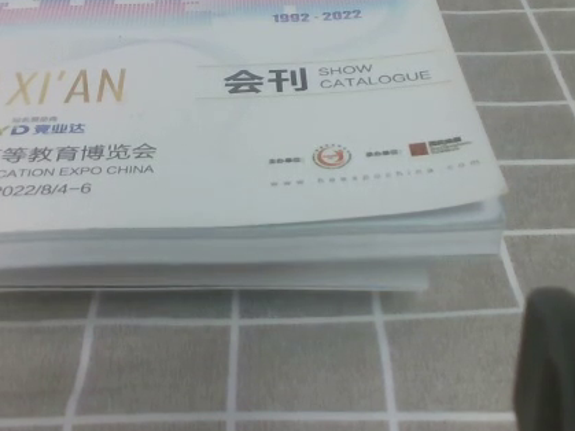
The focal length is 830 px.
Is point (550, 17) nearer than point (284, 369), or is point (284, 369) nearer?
point (284, 369)

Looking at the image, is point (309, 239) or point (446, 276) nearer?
point (309, 239)

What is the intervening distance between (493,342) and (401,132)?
76 mm

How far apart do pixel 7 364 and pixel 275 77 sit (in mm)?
128

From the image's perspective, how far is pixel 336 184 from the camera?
0.784ft

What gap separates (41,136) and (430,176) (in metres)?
0.119

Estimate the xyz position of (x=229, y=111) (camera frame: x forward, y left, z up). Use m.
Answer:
(0.264, 0.018, 0.033)

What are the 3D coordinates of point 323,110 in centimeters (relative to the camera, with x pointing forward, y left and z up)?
(26.4, -1.1, 3.4)

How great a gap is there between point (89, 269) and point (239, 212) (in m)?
0.048

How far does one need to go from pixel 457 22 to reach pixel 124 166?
23.3 centimetres

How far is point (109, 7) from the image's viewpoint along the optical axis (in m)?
0.311

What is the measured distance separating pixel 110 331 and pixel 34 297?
0.106ft

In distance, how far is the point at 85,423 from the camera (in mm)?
250

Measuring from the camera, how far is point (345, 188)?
238 millimetres

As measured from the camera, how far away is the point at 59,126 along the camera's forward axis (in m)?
0.260

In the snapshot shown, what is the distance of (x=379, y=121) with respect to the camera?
0.849ft

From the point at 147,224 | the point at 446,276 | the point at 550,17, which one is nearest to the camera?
the point at 147,224

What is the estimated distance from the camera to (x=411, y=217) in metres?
0.232

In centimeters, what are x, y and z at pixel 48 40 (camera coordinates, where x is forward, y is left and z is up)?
(29.5, 8.5, 6.3)

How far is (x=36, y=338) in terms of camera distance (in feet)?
0.897

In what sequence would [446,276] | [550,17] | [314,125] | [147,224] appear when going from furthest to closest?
[550,17]
[446,276]
[314,125]
[147,224]

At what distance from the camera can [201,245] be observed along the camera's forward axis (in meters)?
0.232

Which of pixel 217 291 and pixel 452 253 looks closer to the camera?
pixel 452 253
